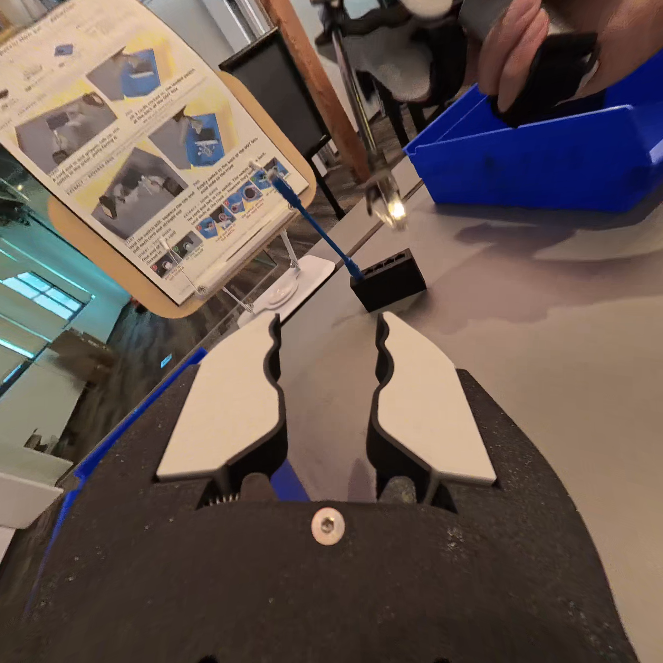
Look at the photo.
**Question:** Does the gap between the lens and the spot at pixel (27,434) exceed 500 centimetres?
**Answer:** No.

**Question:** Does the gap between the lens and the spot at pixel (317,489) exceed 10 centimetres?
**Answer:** Yes.

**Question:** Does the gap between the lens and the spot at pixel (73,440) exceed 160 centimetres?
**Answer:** Yes.

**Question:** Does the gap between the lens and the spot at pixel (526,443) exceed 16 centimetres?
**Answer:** No.

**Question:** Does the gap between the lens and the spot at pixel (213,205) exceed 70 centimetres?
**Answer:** No.

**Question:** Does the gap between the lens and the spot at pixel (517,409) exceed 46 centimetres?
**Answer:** No.

